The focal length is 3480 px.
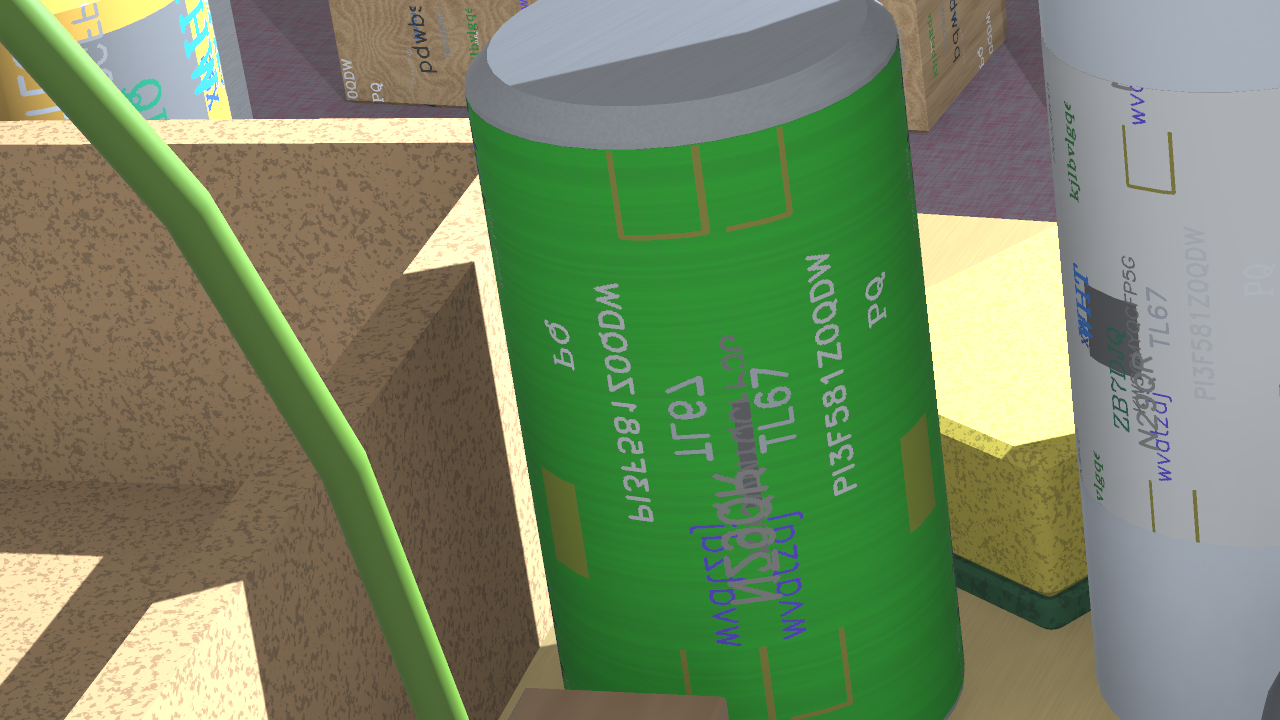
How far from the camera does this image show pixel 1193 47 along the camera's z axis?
1.615ft

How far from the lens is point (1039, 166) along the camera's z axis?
99.30 inches

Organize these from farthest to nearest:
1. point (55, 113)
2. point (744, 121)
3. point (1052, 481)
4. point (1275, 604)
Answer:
point (55, 113), point (1052, 481), point (1275, 604), point (744, 121)

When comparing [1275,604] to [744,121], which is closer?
[744,121]

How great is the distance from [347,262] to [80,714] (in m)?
0.189

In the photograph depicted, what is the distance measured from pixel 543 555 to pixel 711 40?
3.64 inches

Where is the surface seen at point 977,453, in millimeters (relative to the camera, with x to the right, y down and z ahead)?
(57, 16, 584)

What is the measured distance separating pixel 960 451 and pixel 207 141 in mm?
152

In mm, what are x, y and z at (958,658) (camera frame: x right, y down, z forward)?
(52, 49, 565)

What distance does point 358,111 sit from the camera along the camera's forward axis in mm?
2790

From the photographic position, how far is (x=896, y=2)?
2.556m

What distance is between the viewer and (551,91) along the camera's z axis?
50.9 cm

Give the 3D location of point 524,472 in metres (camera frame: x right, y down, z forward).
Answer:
(-0.020, 0.019, 0.598)

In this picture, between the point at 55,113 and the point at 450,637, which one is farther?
the point at 55,113

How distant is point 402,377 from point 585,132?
6.3 centimetres

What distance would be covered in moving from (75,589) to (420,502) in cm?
11.4

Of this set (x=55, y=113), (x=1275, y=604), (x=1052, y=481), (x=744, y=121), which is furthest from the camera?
(x=55, y=113)

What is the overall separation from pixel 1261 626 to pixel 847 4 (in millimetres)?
115

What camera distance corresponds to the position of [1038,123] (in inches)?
102.01

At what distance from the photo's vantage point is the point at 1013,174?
8.254 ft

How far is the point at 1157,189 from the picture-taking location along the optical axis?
0.506 m

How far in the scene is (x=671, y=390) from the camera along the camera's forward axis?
0.516 metres

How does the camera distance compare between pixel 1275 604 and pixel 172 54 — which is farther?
pixel 172 54
